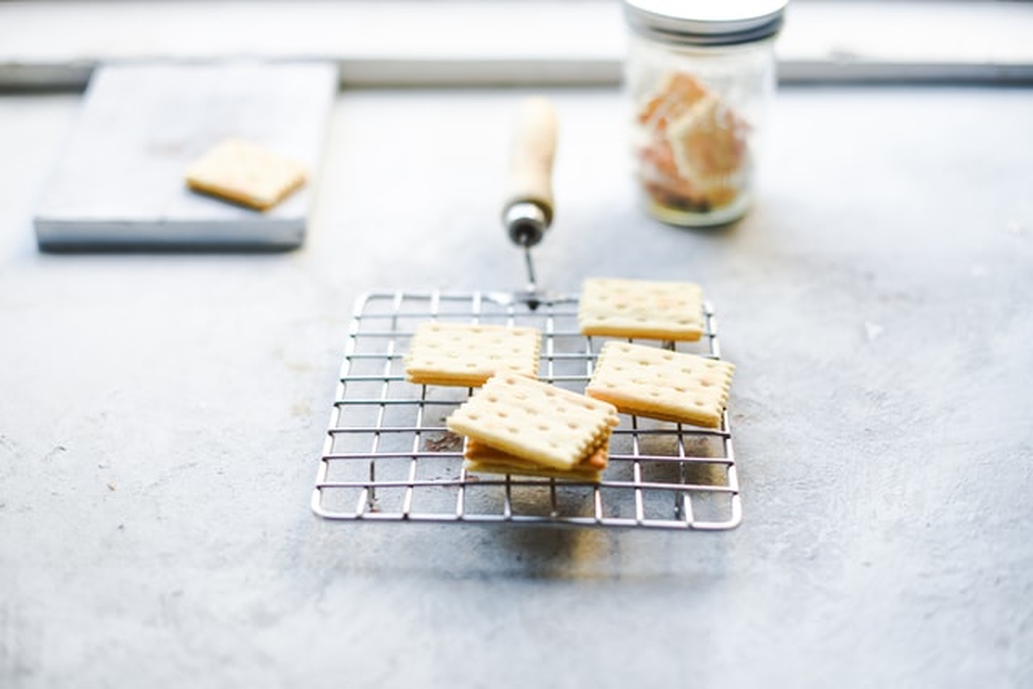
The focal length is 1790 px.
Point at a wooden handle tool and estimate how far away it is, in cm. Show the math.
Position in the image: (531, 173)
Edge pixels: (525, 247), (538, 97)
Size in pixels = sqrt((538 - 525)^2 + (247 - 97)^2) = 151 px
Real size ≈ 7.5 cm
Depth = focal length * real size / size in pixels = 1790 * 7.5 / 151 = 88.9 cm
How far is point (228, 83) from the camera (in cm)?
107.1
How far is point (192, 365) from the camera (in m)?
0.876
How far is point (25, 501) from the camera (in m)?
0.796
